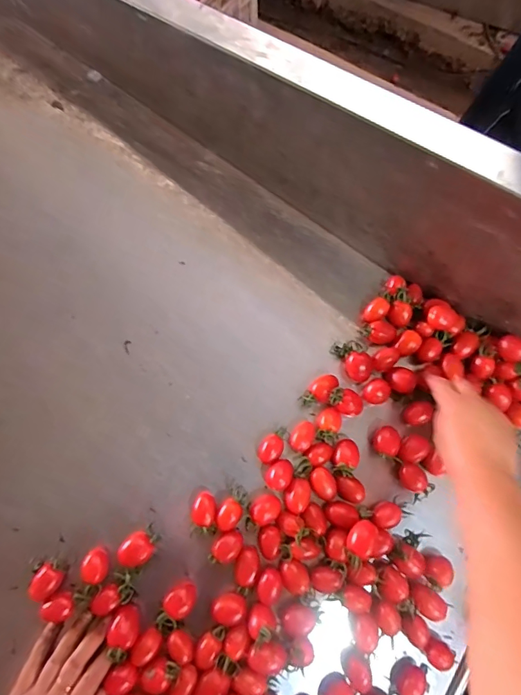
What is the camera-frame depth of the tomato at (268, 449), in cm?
48.8
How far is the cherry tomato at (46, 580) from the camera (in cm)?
43.1
